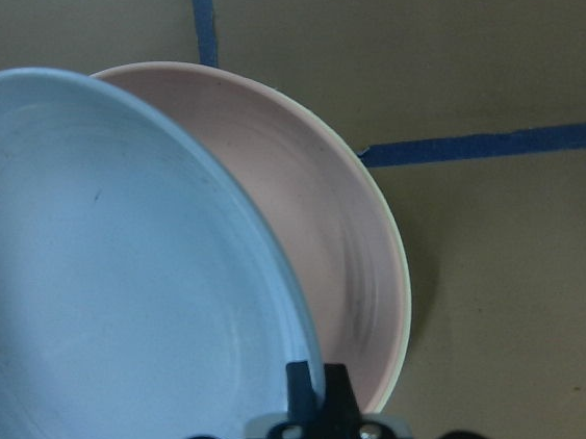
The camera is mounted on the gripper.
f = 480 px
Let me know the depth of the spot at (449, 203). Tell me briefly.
It's about 212 mm away.
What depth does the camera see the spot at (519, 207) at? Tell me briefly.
Roughly 205 mm.
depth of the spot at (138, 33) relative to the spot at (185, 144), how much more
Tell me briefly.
Looks like 83 mm.
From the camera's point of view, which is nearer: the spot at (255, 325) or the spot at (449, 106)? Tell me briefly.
The spot at (255, 325), by the look of it.
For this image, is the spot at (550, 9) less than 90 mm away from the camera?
no
